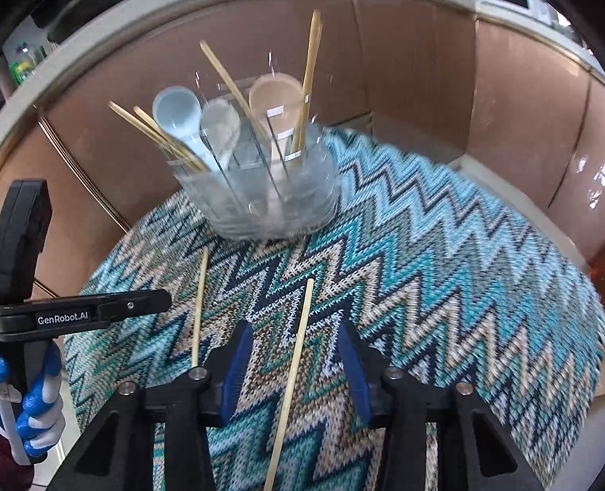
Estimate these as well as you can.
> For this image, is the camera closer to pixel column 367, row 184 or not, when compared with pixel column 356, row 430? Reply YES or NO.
NO
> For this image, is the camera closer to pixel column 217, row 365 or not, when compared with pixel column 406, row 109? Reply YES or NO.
YES
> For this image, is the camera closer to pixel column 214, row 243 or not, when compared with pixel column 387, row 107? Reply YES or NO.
YES
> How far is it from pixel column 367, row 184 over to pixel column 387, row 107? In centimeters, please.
38.2
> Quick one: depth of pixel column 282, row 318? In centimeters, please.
19.6
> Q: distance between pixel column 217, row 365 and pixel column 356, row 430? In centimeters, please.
11.8
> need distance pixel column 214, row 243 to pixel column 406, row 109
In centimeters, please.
59.5
